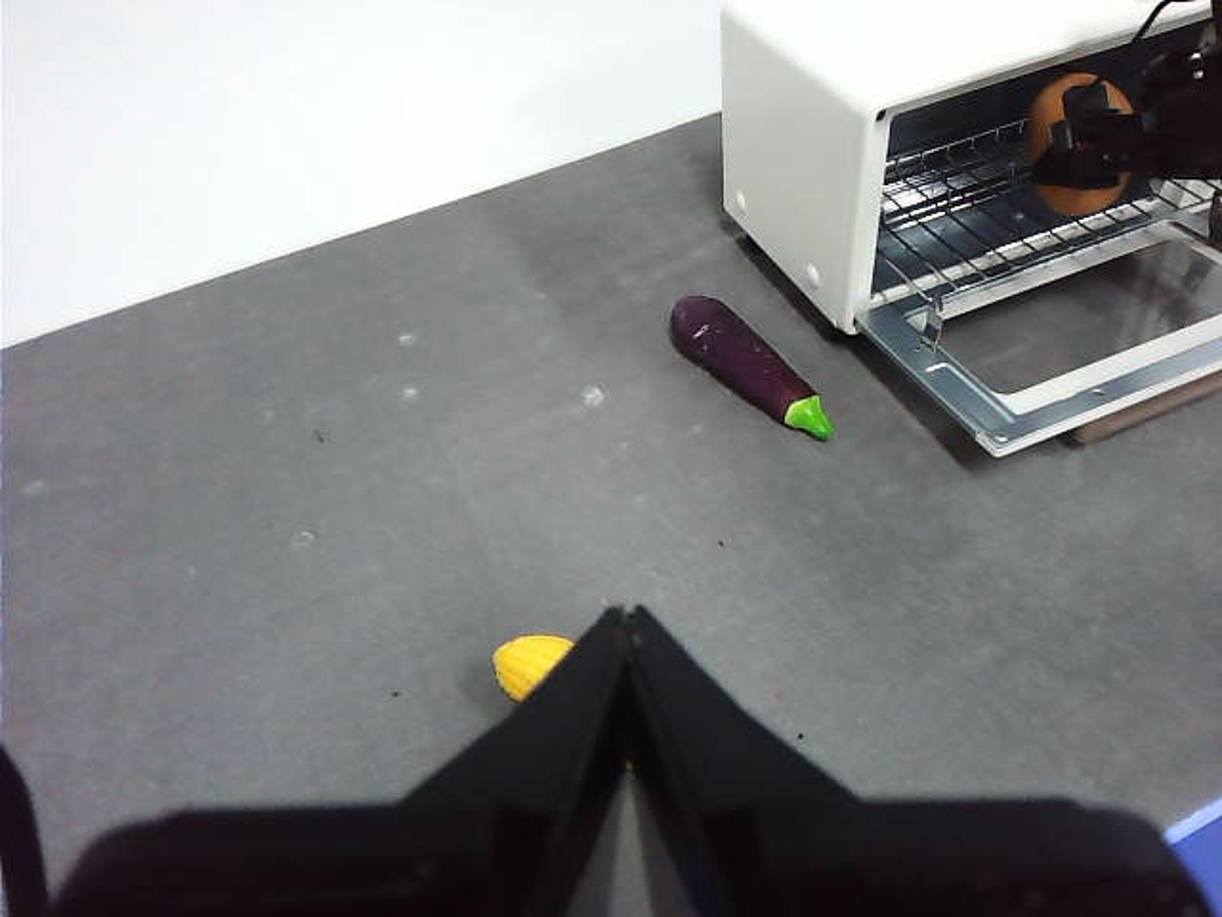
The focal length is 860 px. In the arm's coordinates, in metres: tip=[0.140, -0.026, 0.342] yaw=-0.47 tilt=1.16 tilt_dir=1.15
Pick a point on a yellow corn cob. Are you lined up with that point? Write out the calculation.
Yellow corn cob: pixel (524, 660)
Where the gripper would land, going straight down: below the image
Offset right in the image ≈ -0.088 m
Offset up in the image ≈ 0.194 m
Image right, in the arm's axes = (cos(yaw), sin(yaw)) = (cos(-0.47), sin(-0.47)) = (0.892, -0.453)
Image up, in the arm's axes = (-sin(yaw), cos(yaw)) = (0.453, 0.892)
Move = offset right × image right + offset up × image up = -0.088 × (0.892, -0.453) + 0.194 × (0.453, 0.892) = (0.009, 0.213) m
Goal = tip + move = (0.140, -0.026) + (0.009, 0.213) = (0.149, 0.187) m
Distance to move = √(0.009² + 0.213²) = 0.213 m
Lined up (within 0.02 m)? 0.213 ≥ 0.02, so no
